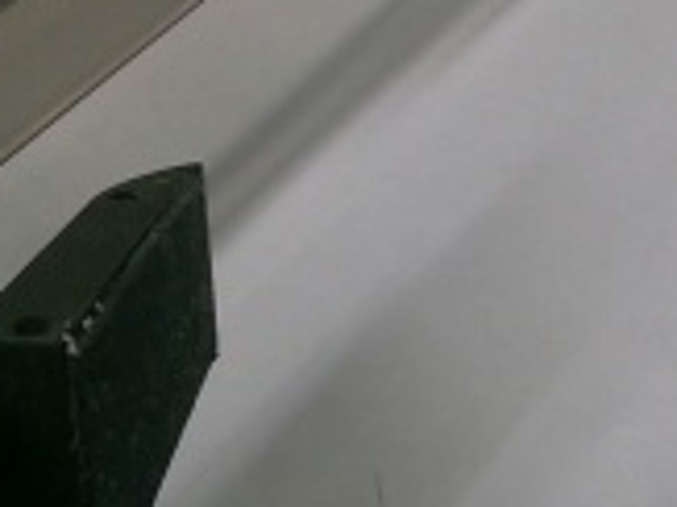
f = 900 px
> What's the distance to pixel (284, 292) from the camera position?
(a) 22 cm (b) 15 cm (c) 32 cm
(b)
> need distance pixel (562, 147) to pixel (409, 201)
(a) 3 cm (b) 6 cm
(a)
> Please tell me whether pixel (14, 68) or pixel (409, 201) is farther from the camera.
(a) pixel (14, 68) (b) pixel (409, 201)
(b)
